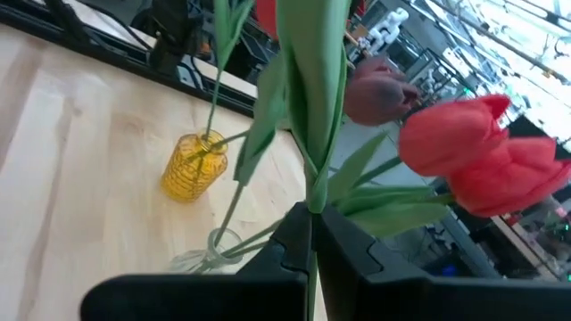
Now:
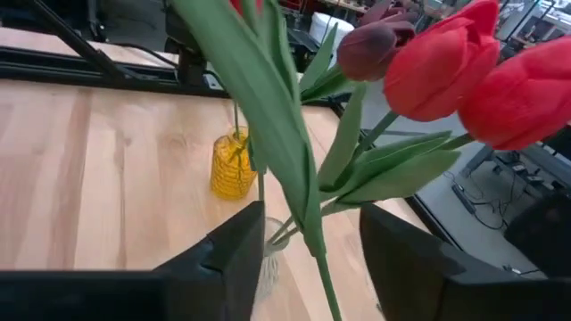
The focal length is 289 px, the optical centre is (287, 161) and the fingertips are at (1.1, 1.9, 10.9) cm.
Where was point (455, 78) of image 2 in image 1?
[470, 150]
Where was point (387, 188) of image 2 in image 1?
[367, 224]
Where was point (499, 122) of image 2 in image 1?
[483, 192]
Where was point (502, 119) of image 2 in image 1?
[486, 190]
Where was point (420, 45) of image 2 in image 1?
[443, 114]
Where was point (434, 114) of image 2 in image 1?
[437, 172]
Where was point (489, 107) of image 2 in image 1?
[477, 178]
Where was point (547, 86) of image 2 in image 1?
[525, 172]
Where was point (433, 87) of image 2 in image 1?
[448, 152]
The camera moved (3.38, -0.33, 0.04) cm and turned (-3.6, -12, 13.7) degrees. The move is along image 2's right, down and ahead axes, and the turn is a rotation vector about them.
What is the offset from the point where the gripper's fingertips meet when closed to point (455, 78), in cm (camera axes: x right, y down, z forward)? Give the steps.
Match in image 1: (470, 150)
Lens distortion: small
Corrected for the turn = (470, 150) rotated by (3.6, 12, -13.7) degrees = (559, 69)
Parallax in x = 559 - 455 = 104 px
Pixels from centre = 559 - 287 = 272 px
Depth = (focal length * move right - pixels from centre * move ahead) / parallax = (289 * 3.38 - 272 * 0.04) / 104 = (976.82 - 10.88) / 104 = 965.94 / 104 = 9.3 cm
Right of the camera = (x - centre x) * depth / focal length = (455 - 287) * 9.3 / 289 = 5.4 cm
Down from the camera = (y - centre y) * depth / focal length = (78 - 161) * 9.3 / 289 = -2.7 cm
Offset = (right, down, depth) - fingertips = (5.4, -2.7, 9.3) - (1.1, 1.9, 10.9) = (4.3, -4.6, -1.6) cm
Is that point where the fingertips would close? no
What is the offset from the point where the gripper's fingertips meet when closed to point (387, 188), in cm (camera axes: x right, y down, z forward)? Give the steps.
Match in image 1: (367, 224)
Lens distortion: small
Corrected for the turn = (367, 224) rotated by (3.6, 12, -13.7) degrees = (448, 180)
Parallax in x = 448 - 387 = 61 px
Pixels from centre = 448 - 287 = 161 px
Depth = (focal length * move right - pixels from centre * move ahead) / parallax = (289 * 3.38 - 161 * 0.04) / 61 = (976.82 - 6.44) / 61 = 970.38 / 61 = 15.9 cm
Right of the camera = (x - centre x) * depth / focal length = (387 - 287) * 15.9 / 289 = 5.5 cm
Down from the camera = (y - centre y) * depth / focal length = (188 - 161) * 15.9 / 289 = 1.5 cm
Offset = (right, down, depth) - fingertips = (5.5, 1.5, 15.9) - (1.1, 1.9, 10.9) = (4.4, -0.4, 5.0) cm
Is that point where the fingertips would close? no
